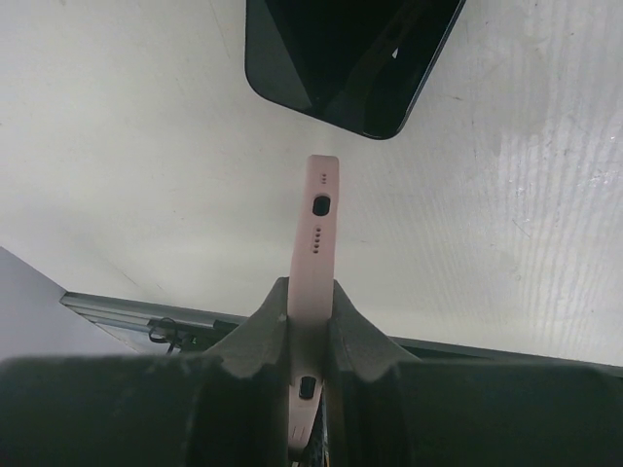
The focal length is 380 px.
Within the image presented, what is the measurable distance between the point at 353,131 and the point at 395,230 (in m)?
0.07

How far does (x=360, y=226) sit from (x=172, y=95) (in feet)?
0.41

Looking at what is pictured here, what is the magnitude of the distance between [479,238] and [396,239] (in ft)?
0.15

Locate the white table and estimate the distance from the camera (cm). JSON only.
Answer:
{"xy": [506, 244], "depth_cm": 20.0}

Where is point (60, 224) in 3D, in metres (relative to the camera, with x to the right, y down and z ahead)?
(-0.249, -0.014, 0.373)

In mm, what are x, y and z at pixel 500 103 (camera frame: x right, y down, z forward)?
(71, -51, 142)

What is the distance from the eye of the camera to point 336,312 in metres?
0.10

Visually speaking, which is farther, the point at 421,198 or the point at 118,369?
the point at 421,198

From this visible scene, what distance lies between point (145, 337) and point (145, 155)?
1.571 feet

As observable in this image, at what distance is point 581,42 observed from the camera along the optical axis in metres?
0.12

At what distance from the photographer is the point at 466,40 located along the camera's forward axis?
128 millimetres

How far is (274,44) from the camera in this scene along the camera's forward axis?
0.480ft

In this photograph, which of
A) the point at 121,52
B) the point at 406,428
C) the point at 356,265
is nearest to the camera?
the point at 406,428

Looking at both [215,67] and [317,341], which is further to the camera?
[215,67]

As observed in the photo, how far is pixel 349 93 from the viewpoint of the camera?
153mm

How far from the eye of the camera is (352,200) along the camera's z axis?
21.1cm

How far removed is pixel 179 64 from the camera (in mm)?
174

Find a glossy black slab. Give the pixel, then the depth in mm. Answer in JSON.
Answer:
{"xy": [350, 59], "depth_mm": 141}

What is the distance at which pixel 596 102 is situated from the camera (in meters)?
0.13
